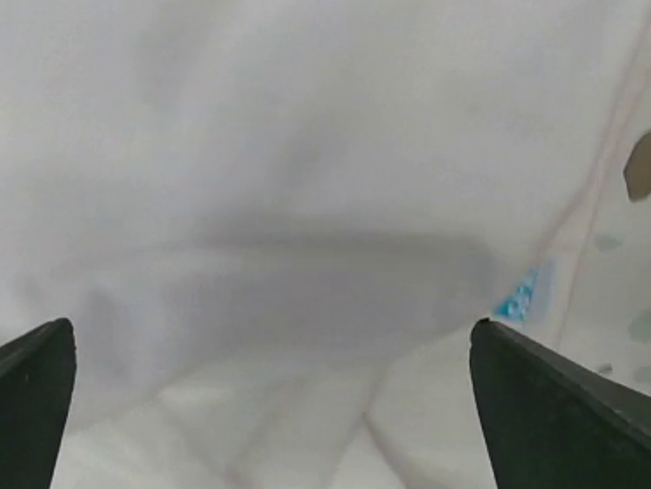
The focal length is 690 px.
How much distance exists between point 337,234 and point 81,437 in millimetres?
107

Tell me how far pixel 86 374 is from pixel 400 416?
0.10 m

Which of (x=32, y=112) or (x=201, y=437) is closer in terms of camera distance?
(x=32, y=112)

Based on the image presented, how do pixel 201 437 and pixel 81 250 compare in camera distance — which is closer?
pixel 81 250

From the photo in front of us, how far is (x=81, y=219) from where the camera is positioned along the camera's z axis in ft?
0.64

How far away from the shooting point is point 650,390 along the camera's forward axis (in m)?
0.22

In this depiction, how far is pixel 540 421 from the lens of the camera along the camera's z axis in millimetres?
112

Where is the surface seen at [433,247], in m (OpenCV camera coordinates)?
(0.032, 0.001, 0.206)

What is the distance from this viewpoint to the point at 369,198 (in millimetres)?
200

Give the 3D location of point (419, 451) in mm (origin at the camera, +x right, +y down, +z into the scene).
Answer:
(31, 68, 226)

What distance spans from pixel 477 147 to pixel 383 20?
0.04 metres

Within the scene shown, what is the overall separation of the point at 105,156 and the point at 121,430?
8.9 centimetres

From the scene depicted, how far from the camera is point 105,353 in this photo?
209 mm

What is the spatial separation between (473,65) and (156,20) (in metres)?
0.09

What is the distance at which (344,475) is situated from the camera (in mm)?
227

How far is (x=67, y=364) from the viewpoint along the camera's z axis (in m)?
0.14

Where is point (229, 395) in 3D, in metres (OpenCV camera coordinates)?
(-0.031, 0.048, 0.216)

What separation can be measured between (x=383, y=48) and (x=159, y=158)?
0.07m

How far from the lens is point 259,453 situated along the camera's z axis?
0.730 ft

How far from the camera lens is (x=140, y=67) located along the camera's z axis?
0.609 feet

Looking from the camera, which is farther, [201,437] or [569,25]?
[201,437]
